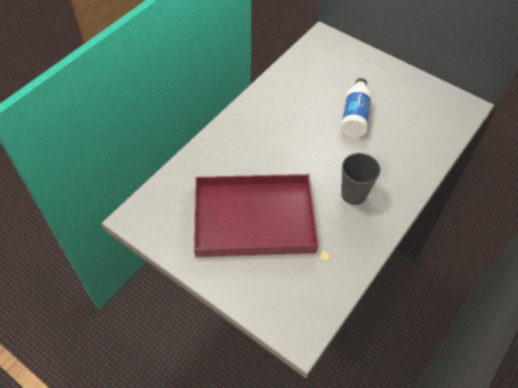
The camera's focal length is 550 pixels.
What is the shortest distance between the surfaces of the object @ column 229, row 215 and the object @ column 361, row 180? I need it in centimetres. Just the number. 6.5
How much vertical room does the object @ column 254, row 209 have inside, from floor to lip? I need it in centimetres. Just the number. 2.9
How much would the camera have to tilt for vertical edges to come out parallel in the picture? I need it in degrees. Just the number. 56
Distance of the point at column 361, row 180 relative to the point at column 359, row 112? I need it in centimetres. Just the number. 17.3
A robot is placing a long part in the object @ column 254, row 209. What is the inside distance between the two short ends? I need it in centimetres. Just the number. 24.5
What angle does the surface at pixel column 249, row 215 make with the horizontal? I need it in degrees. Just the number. 0
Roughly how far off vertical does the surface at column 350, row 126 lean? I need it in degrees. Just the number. 0
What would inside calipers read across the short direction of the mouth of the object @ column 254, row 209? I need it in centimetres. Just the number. 17.5
